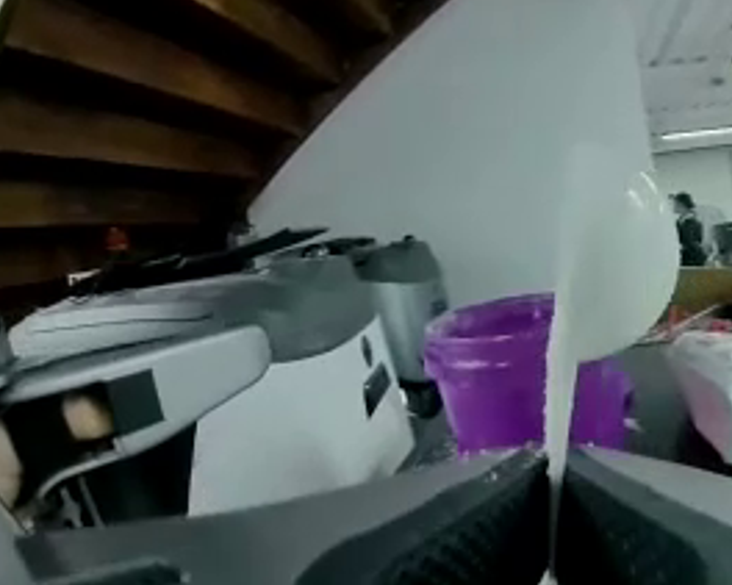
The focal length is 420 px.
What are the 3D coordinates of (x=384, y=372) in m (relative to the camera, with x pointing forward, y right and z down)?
(0.773, 0.029, 0.143)

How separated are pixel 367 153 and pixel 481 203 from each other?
512 millimetres

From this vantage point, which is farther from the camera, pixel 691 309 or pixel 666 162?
pixel 666 162

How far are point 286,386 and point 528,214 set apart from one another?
4.279 feet

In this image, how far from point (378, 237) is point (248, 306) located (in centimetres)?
125.8

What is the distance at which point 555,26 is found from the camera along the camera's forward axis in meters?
1.345

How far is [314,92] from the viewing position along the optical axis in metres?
1.718

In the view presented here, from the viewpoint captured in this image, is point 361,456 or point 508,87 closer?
point 361,456

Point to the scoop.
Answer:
(611, 264)

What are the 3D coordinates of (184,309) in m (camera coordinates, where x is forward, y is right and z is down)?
(0.552, -0.224, 0.022)

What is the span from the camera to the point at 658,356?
1.735 ft

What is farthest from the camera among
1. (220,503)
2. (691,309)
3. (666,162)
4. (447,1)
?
(666,162)

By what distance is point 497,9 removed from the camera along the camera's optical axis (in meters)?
1.407

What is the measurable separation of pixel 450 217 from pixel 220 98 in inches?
36.72

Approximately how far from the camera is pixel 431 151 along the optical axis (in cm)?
162.9

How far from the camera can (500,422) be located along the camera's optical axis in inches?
10.87

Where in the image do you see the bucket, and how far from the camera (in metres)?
(497,372), 0.262 metres

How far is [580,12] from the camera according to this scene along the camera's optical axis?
4.258ft

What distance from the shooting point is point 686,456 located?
0.954 feet
